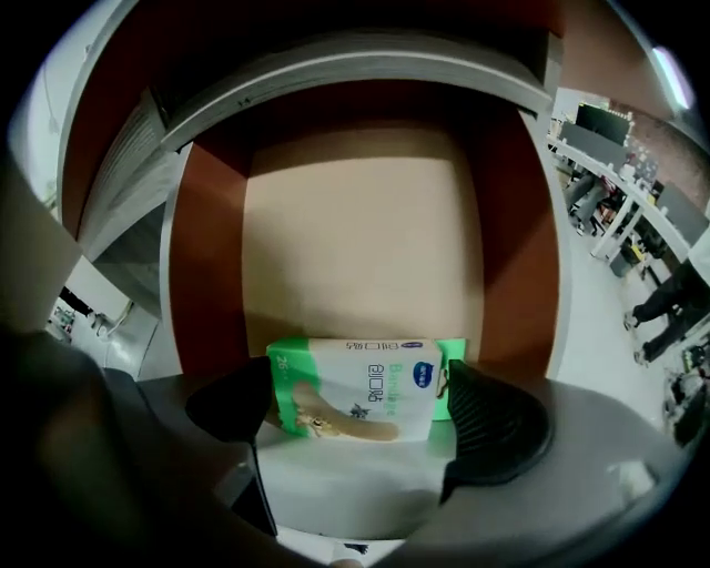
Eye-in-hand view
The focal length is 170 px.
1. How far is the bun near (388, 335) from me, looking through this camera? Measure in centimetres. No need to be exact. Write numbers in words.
Not found.
